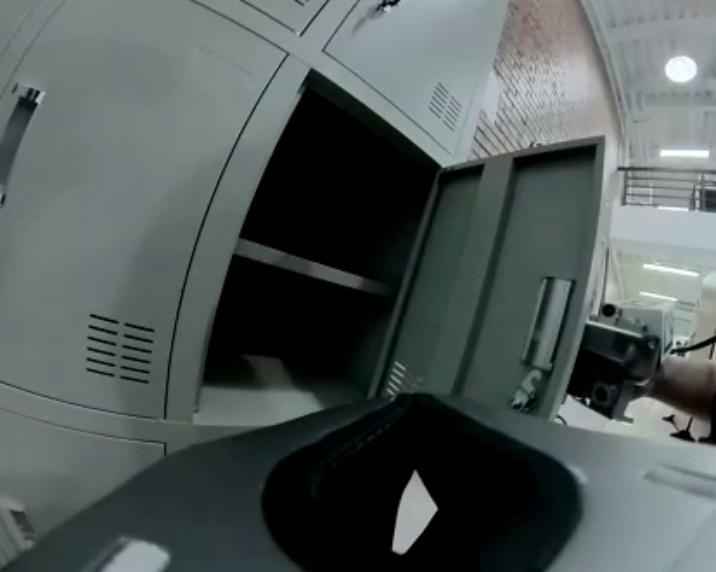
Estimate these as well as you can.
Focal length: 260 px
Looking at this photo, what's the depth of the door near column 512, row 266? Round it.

The distance between the lens and the door near column 512, row 266 is 26 cm.

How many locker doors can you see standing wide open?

One

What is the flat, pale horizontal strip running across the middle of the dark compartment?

It is the front edge of a shelf inside the metal locker.

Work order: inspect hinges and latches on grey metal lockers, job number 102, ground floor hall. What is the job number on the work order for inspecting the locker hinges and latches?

Job number 102

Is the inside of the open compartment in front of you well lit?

No, most of the inside is in deep shadow, especially the upper part.

